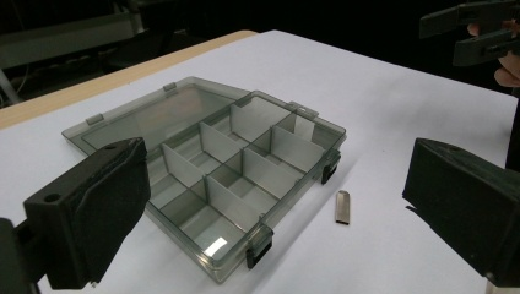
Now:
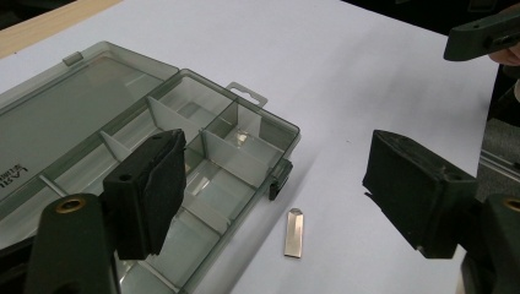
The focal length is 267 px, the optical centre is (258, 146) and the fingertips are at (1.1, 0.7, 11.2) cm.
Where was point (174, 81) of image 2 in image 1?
[245, 100]
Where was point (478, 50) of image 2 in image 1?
[477, 57]
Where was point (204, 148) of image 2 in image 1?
[270, 144]
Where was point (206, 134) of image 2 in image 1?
[275, 128]
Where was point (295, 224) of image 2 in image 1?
[343, 200]
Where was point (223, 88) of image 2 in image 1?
[285, 103]
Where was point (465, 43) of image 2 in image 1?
[466, 52]
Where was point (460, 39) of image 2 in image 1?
[462, 50]
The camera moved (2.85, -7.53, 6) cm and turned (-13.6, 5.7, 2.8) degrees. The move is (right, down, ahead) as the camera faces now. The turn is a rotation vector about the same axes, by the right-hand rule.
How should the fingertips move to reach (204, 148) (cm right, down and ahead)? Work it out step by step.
In image 1: (270, 144)
Lens distortion: small
With the camera's turn undone = (270, 144) rotated by (13.6, -5.7, -2.8) degrees = (242, 79)
Parallax in y = 79 - 148 = -69 px
Pixels from centre = 79 - 146 = -67 px
Depth = (focal length * move down - pixels from centre * move ahead) / parallax = (267 * (-7.53) - (-67) * 6) / (-69) = (-2010.51 - (-402)) / (-69) = -1608.51 / (-69) = 23.3 cm
Right of the camera = (x - centre x) * depth / focal length = (204 - 258) * 23.3 / 267 = -4.7 cm
Down from the camera = (y - centre y) * depth / focal length = (148 - 146) * 23.3 / 267 = 0.2 cm
From the fingertips = (right, down, depth) - fingertips = (-4.7, 0.2, 23.3) - (1.1, 0.7, 11.2) = (-5.8, -0.5, 12.1) cm
Between the fingers? no
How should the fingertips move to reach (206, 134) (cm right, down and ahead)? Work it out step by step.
In image 1: (275, 128)
Lens distortion: small
With the camera's turn undone = (275, 128) rotated by (13.6, -5.7, -2.8) degrees = (246, 62)
Parallax in y = 62 - 134 = -72 px
Pixels from centre = 62 - 146 = -84 px
Depth = (focal length * move down - pixels from centre * move ahead) / parallax = (267 * (-7.53) - (-84) * 6) / (-72) = (-2010.51 - (-504)) / (-72) = -1506.51 / (-72) = 20.9 cm
Right of the camera = (x - centre x) * depth / focal length = (206 - 258) * 20.9 / 267 = -4.1 cm
Down from the camera = (y - centre y) * depth / focal length = (134 - 146) * 20.9 / 267 = -0.9 cm
From the fingertips = (right, down, depth) - fingertips = (-4.1, -0.9, 20.9) - (1.1, 0.7, 11.2) = (-5.2, -1.6, 9.7) cm
Between the fingers? no
